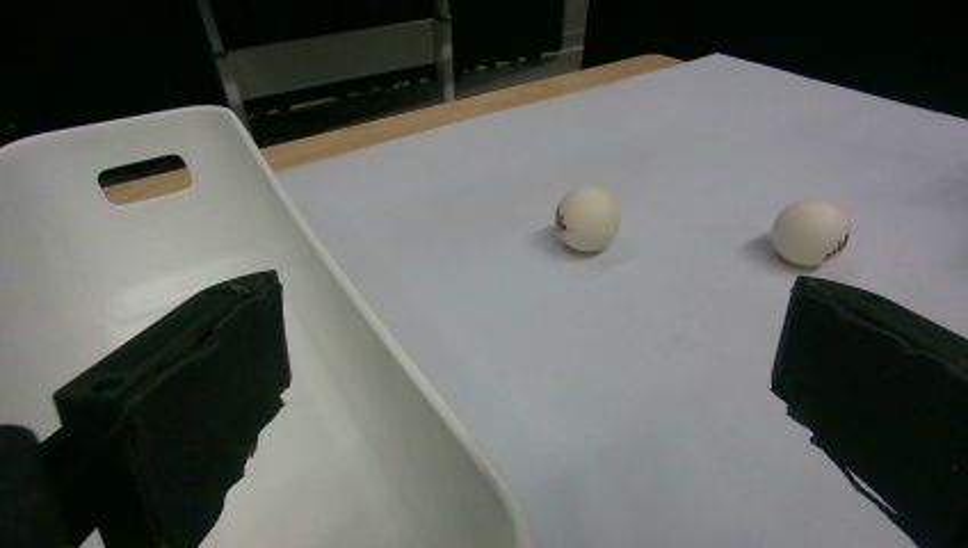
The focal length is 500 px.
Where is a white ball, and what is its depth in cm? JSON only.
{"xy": [811, 224], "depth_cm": 28.0}
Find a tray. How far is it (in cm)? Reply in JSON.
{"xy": [370, 473], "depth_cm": 19.6}
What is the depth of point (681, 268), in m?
0.299
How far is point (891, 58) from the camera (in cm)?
73.7
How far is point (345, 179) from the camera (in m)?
0.386
